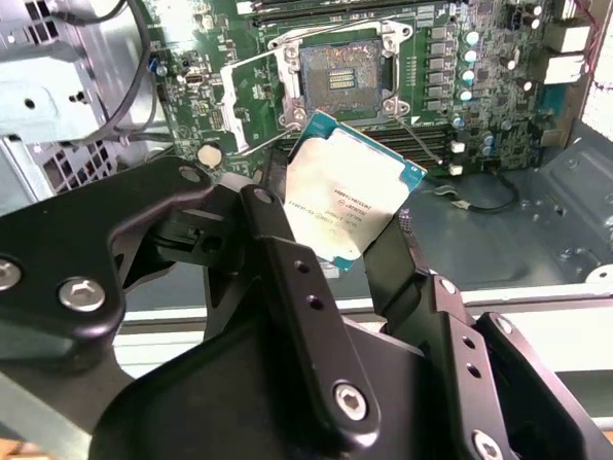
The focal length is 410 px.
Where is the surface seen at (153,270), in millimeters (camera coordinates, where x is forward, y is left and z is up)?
(99, 38, -10)

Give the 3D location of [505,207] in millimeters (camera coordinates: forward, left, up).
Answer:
(302, -148, 17)

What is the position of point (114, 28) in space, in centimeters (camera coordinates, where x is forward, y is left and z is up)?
(29.9, 14.4, 15.1)

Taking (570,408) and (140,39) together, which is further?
(140,39)

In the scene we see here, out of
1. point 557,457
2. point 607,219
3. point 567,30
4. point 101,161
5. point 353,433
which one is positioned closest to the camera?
point 353,433

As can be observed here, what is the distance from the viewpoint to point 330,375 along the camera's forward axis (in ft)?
0.211

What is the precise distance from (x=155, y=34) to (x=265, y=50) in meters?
0.080

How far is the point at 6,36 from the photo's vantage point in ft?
0.803

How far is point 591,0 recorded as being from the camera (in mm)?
257

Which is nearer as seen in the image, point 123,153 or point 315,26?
point 315,26

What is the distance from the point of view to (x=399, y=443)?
0.068 m

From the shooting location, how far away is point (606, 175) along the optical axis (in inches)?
9.71

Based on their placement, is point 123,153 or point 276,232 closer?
point 276,232

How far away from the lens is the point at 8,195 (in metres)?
0.274

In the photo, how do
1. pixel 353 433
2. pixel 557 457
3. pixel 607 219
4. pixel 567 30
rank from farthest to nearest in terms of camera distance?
pixel 567 30 > pixel 607 219 > pixel 557 457 > pixel 353 433

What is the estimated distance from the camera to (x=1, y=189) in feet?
0.891

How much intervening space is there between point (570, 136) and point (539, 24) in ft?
0.268

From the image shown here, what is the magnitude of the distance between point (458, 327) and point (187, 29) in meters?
0.280

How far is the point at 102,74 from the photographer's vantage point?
0.320 metres

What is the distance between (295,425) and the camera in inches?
2.44

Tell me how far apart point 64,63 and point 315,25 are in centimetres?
16.2

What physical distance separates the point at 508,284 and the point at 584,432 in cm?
16.9

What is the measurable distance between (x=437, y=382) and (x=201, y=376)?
0.161 ft
